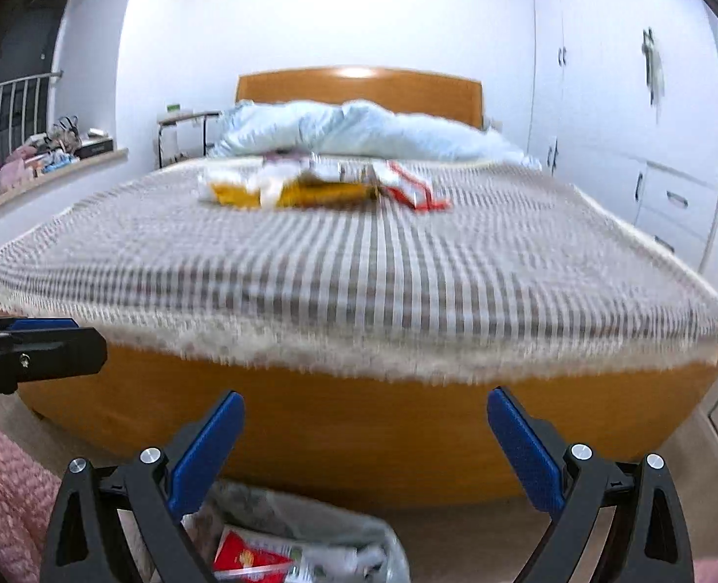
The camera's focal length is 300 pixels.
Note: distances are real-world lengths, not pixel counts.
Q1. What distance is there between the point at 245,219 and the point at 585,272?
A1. 35.8 centimetres.

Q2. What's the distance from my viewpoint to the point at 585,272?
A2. 24.9 centimetres.

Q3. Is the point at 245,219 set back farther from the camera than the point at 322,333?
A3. Yes.

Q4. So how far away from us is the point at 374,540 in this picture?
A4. 25.8 centimetres.

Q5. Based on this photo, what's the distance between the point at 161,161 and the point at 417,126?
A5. 176.6 centimetres.

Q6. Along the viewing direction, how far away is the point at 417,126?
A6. 94.6 centimetres.

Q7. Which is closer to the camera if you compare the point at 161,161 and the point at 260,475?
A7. The point at 260,475.

